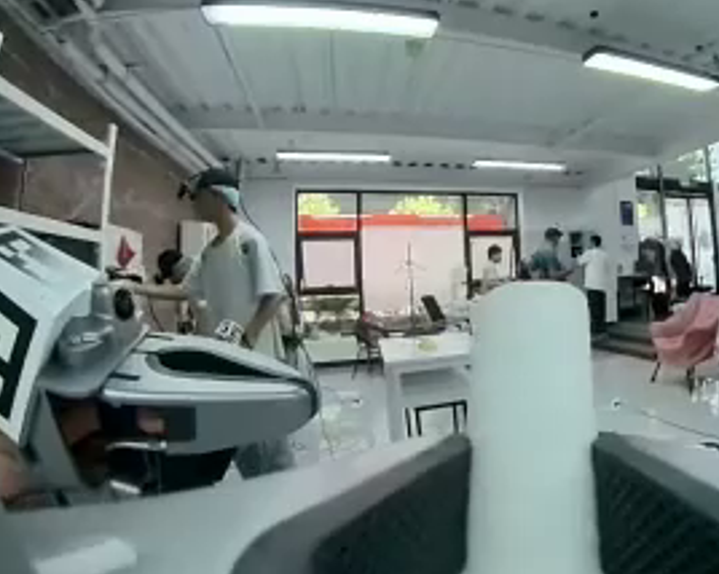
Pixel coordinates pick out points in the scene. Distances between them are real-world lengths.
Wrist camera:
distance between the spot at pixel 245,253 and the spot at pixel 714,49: 331 cm
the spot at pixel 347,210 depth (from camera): 548 cm
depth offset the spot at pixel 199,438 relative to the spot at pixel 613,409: -254 cm
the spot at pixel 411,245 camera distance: 530 cm
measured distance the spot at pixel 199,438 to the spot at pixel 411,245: 517 cm
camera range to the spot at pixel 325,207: 553 cm
